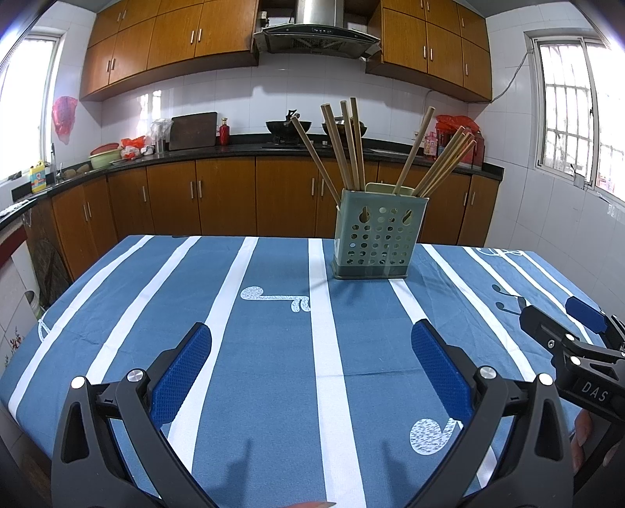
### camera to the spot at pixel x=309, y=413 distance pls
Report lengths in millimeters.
Estimated at 177 mm.

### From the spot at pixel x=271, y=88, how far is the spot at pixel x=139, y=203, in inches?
It comes to 52 in.

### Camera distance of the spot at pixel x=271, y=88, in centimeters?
157 cm, roughly.

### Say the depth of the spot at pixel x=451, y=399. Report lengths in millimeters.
Its depth is about 64 mm.

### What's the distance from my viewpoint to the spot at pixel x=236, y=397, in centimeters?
It's 18 cm away.

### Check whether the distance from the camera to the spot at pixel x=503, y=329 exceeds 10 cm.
yes

